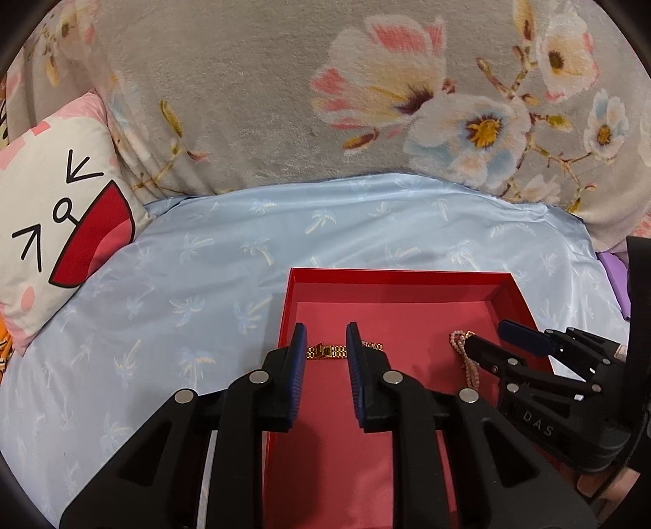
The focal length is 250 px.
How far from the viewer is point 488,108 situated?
255mm

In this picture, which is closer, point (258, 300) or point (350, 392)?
point (350, 392)

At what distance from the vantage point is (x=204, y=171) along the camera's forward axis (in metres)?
0.366

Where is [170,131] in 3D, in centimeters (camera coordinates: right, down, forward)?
(-24.7, -21.1, 30.1)

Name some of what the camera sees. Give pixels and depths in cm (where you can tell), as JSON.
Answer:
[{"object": "blue satin sheet", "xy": [204, 285], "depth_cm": 27.1}, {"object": "grey floral blanket", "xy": [285, 101], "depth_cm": 28.5}, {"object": "gold watch", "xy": [328, 351], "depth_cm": 21.8}, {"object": "red tray", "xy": [399, 274], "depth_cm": 23.6}, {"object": "white cat-face pillow", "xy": [61, 228]}, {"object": "pink pearl bracelet", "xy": [460, 342]}]

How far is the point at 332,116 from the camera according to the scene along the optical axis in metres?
0.304

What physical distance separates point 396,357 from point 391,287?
0.070 metres

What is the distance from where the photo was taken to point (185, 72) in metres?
0.228

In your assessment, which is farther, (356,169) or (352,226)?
(356,169)

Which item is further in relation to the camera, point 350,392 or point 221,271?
point 221,271

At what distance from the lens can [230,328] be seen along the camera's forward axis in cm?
23.6

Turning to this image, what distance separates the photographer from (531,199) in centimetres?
37.6

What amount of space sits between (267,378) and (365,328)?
175 millimetres

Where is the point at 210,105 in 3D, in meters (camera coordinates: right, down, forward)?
(-0.163, -0.225, 0.277)

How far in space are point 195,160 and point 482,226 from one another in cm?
46.5

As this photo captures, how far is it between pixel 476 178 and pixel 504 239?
130mm

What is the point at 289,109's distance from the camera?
11.63 inches

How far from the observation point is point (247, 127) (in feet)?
1.030
